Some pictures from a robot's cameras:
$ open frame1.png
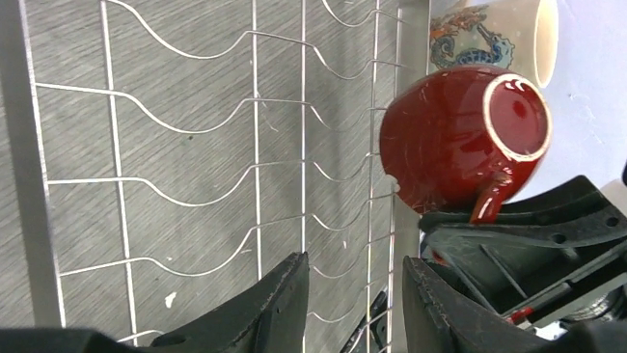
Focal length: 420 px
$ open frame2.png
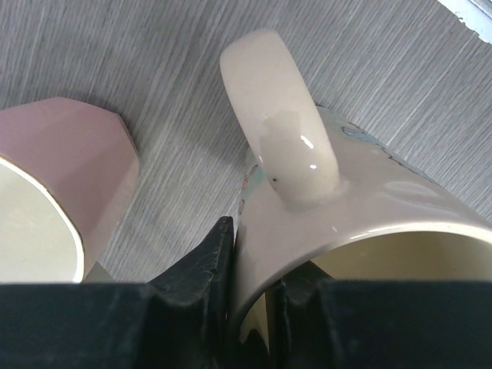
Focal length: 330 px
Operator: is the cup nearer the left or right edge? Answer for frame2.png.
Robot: Left
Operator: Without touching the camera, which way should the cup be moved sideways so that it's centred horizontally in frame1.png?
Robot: Left
